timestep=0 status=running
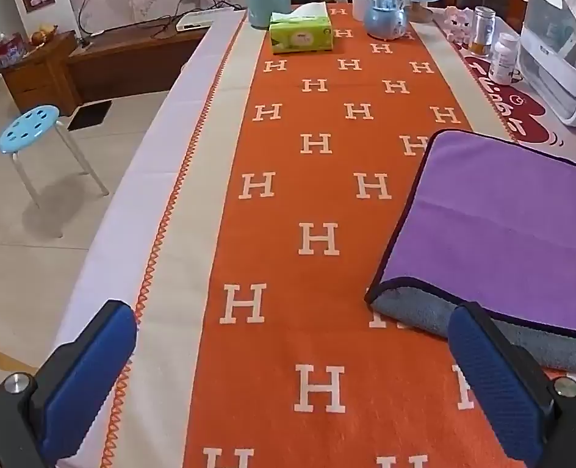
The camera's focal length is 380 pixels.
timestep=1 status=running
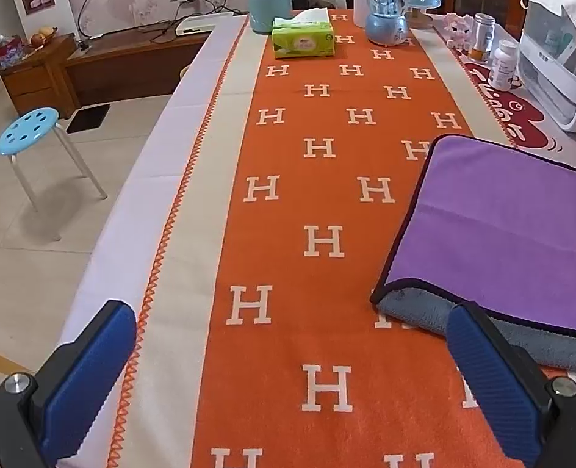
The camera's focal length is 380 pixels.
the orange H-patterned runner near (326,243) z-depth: 43.1 centimetres
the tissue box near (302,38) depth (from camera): 71.2 centimetres
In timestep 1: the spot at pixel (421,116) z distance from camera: 58.2 centimetres
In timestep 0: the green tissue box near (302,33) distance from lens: 69.9 centimetres
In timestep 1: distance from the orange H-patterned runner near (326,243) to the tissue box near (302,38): 50.4 centimetres
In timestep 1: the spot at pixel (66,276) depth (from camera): 134.7 centimetres
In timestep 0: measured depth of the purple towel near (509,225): 40.6 centimetres
